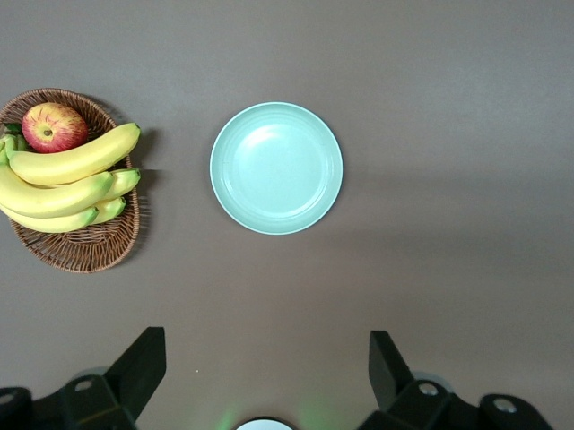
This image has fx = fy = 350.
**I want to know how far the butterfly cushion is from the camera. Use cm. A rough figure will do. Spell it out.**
Not visible

